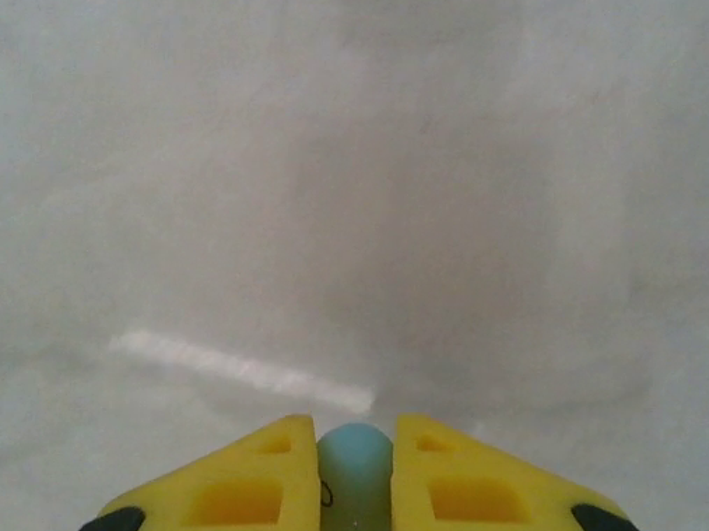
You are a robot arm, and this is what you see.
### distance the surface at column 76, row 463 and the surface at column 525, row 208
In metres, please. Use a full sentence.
The distance separating the surface at column 76, row 463 and the surface at column 525, row 208 is roughly 0.122 metres.

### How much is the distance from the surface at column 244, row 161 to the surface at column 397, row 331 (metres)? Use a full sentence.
The surface at column 244, row 161 and the surface at column 397, row 331 sit about 0.045 metres from each other.

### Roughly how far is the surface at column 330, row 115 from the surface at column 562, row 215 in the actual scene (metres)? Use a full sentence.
The Euclidean distance from the surface at column 330, row 115 to the surface at column 562, row 215 measures 0.045 metres.

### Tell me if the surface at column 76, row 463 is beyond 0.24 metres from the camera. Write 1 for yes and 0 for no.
0

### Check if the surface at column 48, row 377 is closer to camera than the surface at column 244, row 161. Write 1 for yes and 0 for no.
0

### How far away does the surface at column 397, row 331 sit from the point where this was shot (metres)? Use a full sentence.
Measured from the camera, the surface at column 397, row 331 is 0.111 metres away.

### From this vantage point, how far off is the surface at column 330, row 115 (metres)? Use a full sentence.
The distance from the camera to the surface at column 330, row 115 is 0.095 metres.

